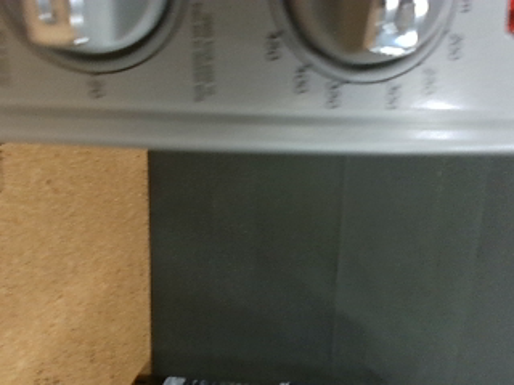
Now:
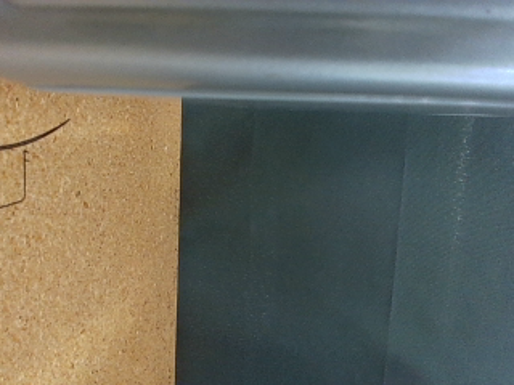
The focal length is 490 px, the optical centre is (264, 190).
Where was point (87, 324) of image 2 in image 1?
[64, 291]
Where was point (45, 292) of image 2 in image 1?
[24, 265]
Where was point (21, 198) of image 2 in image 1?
[0, 189]
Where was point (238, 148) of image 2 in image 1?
hidden
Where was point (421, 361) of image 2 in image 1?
[364, 318]
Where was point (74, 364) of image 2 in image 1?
[54, 324]
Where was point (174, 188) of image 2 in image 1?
[141, 168]
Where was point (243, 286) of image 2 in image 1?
[208, 255]
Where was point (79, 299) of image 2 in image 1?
[55, 269]
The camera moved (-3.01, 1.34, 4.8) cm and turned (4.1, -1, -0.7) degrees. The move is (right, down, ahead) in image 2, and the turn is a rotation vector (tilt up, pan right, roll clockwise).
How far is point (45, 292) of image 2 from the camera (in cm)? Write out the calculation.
Same point in image 1: (24, 265)
Lens distortion: small
With the camera's turn undone = (24, 265) rotated by (-4.1, 1, 0.7) degrees = (30, 298)
Disparity in x = 30 - 45 = -15 px
Pixels from centre = 30 - 264 = -234 px
Depth = (focal length * move right - pixels from centre * move ahead) / disparity = (490 * (-3.01) - (-234) * 4.8) / (-15) = (-1474.9 - (-1123.2)) / (-15) = -351.7 / (-15) = 23.4 cm
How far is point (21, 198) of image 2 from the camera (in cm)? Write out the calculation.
Same point in image 1: (0, 189)
Lens distortion: small
With the camera's turn undone = (0, 189) rotated by (-4.1, 1, 0.7) degrees = (10, 221)
Disparity in y = 221 - 198 = 23 px
Pixels from centre = 221 - 190 = 31 px
Depth = (focal length * move down - pixels from centre * move ahead) / disparity = (490 * 1.34 - 31 * 4.8) / 23 = (656.6 - 148.8) / 23 = 507.8 / 23 = 22.1 cm
